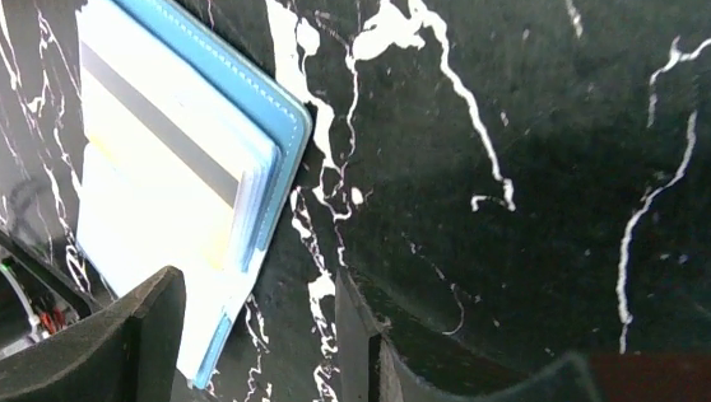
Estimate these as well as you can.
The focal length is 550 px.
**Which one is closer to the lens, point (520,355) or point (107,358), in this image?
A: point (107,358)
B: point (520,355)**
A

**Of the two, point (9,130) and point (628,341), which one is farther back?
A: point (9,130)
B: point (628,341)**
A

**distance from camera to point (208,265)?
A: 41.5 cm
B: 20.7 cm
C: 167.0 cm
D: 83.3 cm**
B

